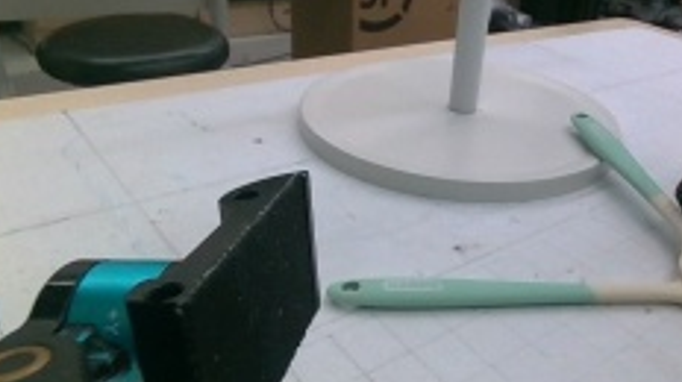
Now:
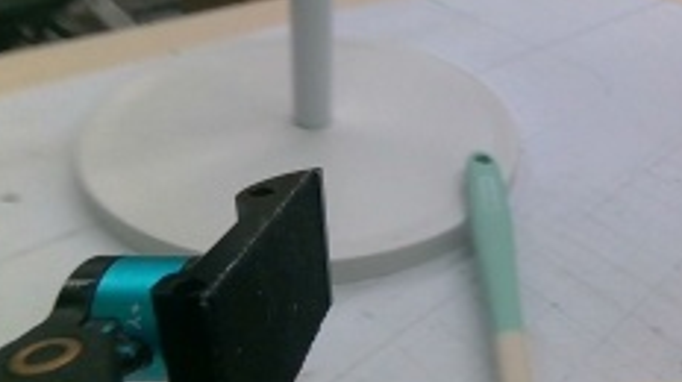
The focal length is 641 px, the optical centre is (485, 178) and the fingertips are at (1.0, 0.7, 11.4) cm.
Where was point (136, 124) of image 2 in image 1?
[339, 104]
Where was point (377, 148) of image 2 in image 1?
[513, 127]
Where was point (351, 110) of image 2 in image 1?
[489, 105]
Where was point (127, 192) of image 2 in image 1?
[344, 139]
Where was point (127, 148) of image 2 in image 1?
[336, 116]
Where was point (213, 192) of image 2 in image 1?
[401, 145]
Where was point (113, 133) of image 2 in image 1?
[325, 107]
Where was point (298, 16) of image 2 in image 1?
[461, 38]
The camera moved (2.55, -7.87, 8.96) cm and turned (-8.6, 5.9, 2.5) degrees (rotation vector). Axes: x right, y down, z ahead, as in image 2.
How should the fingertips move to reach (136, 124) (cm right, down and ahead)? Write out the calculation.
Same point in image 1: (339, 104)
Lens distortion: small
Corrected for the turn = (339, 104) rotated by (8.6, -5.9, -2.5) degrees = (257, 9)
Parallax in x = 257 - 136 = 121 px
Pixels from centre = 257 - 485 = -228 px
Depth = (focal length * move right - pixels from centre * move ahead) / parallax = (641 * 2.55 - (-228) * 8.96) / 121 = (1634.55 - (-2042.88)) / 121 = 3677.43 / 121 = 30.4 cm
Right of the camera = (x - centre x) * depth / focal length = (136 - 485) * 30.4 / 641 = -16.6 cm
Down from the camera = (y - centre y) * depth / focal length = (124 - 178) * 30.4 / 641 = -2.6 cm
From the fingertips = (right, down, depth) - fingertips = (-16.6, -2.6, 30.4) - (1.0, 0.7, 11.4) = (-17.6, -3.3, 19.0) cm
Between the fingers? no
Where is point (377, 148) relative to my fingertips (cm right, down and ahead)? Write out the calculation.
Same point in image 1: (513, 127)
Lens distortion: small
Corrected for the turn = (513, 127) rotated by (8.6, -5.9, -2.5) degrees = (442, 28)
Parallax in y = 28 - 148 = -120 px
Pixels from centre = 28 - 178 = -150 px
Depth = (focal length * move down - pixels from centre * move ahead) / parallax = (641 * (-7.87) - (-150) * 8.96) / (-120) = (-5044.67 - (-1344)) / (-120) = -3700.67 / (-120) = 30.8 cm
Right of the camera = (x - centre x) * depth / focal length = (377 - 485) * 30.8 / 641 = -5.2 cm
Down from the camera = (y - centre y) * depth / focal length = (148 - 178) * 30.8 / 641 = -1.4 cm
From the fingertips = (right, down, depth) - fingertips = (-5.2, -1.4, 30.8) - (1.0, 0.7, 11.4) = (-6.2, -2.1, 19.4) cm
Between the fingers? no
